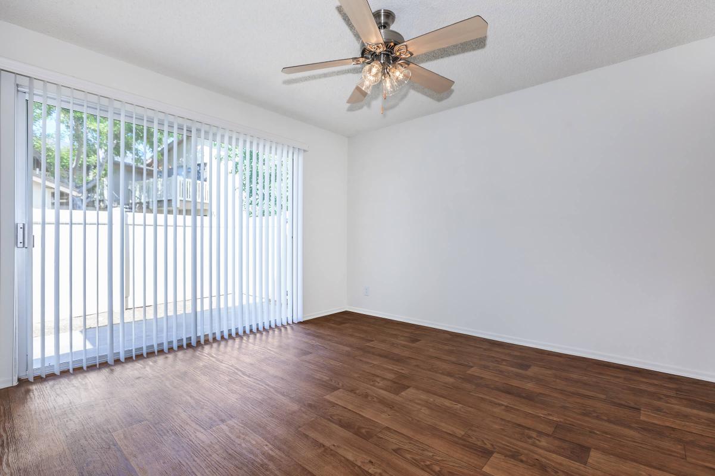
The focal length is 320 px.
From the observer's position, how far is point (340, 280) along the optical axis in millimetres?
4824

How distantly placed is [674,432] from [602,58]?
2783 millimetres

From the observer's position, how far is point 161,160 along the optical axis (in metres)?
2.97

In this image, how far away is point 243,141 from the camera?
11.9ft

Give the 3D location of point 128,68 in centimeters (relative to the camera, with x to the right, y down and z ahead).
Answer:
(-198, -148, 279)

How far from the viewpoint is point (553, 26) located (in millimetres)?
2311

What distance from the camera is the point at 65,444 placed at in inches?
65.2

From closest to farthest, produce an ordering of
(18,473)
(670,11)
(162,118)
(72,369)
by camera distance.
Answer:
(18,473), (670,11), (72,369), (162,118)

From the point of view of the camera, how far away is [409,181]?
13.8 feet

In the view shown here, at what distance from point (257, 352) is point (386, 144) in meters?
3.06

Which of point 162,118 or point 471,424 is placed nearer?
point 471,424

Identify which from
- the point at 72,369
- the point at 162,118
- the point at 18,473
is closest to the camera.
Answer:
the point at 18,473

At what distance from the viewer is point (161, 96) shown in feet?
9.80

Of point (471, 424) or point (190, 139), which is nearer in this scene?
point (471, 424)

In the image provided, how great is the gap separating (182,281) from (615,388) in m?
3.70

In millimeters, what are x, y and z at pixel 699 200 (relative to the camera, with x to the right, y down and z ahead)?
(2663, -290, 2502)

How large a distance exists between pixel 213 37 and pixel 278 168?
164 centimetres

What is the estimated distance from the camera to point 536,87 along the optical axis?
3.23 metres

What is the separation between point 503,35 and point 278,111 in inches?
99.8

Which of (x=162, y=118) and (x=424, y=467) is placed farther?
(x=162, y=118)

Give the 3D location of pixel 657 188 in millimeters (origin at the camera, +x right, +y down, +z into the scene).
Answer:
(2474, -405, 2652)

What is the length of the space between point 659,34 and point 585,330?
244cm

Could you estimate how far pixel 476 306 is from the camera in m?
3.60
